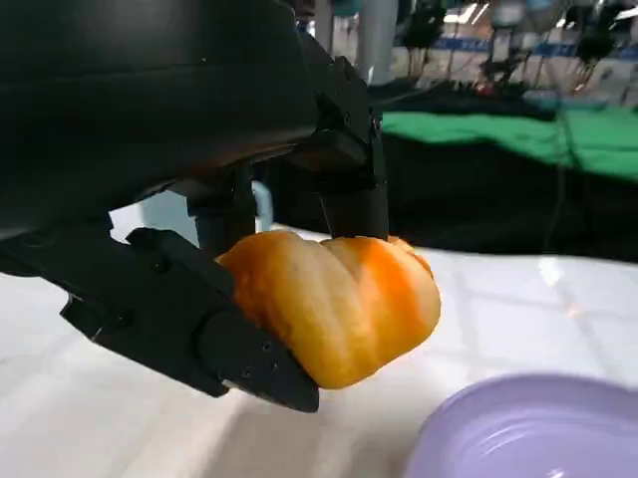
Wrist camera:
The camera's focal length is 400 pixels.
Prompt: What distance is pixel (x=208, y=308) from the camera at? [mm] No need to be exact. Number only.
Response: 90

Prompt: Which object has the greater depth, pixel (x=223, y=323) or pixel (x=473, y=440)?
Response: pixel (x=473, y=440)

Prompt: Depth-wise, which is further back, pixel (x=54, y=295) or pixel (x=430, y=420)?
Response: pixel (x=54, y=295)

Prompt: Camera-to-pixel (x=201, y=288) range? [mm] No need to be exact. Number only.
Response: 88

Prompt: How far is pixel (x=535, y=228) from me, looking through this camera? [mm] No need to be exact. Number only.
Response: 576

